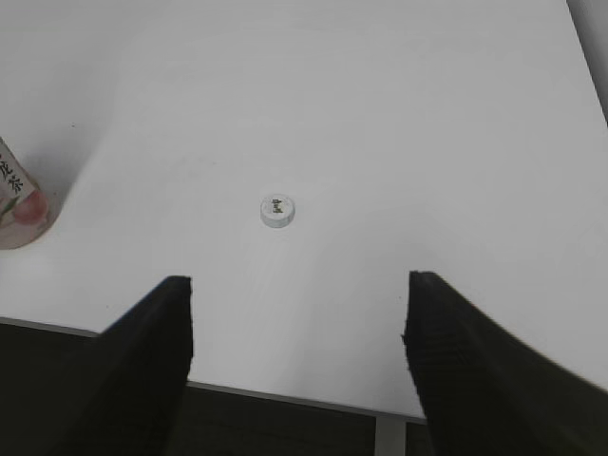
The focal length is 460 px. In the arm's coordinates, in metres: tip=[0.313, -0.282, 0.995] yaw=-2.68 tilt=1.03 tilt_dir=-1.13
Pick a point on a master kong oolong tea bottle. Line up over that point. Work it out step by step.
Master kong oolong tea bottle: at (17, 204)
Where the gripper would land: (281, 447)
Gap right in the picture ~ -0.210 m
Gap up in the picture ~ 0.169 m
Picture right, in the arm's axes = (cos(yaw), sin(yaw)) = (cos(-2.68), sin(-2.68)) = (-0.895, -0.445)
Picture up, in the arm's axes = (-sin(yaw), cos(yaw)) = (0.445, -0.895)
Move = gap right * picture right + gap up * picture up = -0.210 * (-0.895, -0.445) + 0.169 * (0.445, -0.895) = (0.263, -0.058) m
New position = tip + move = (0.313, -0.282) + (0.263, -0.058) = (0.576, -0.340) m
Distance to move = sqrt(0.263**2 + (-0.058)**2) = 0.269 m
Lined up already (within 0.02 m)? 0.269 >= 0.02, so no
